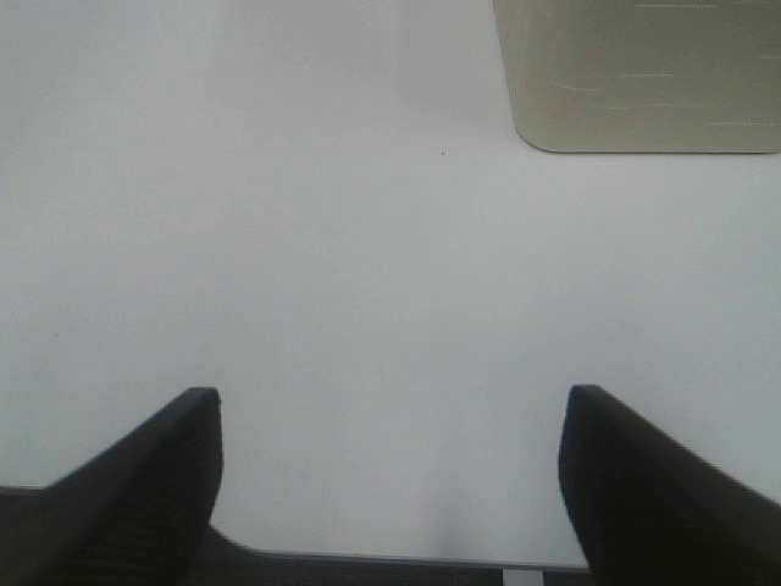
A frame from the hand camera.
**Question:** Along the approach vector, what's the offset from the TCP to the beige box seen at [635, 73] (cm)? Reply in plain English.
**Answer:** Along the gripper's pointing direction, the beige box seen at [635, 73] lies ahead of the fingertips by 30.0 cm.

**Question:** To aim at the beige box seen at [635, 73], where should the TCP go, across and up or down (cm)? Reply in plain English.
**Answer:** The lateral and vertical move bringing the gripper in line with the beige box seen at [635, 73] is 15.9 cm to the right and 5.1 cm up.

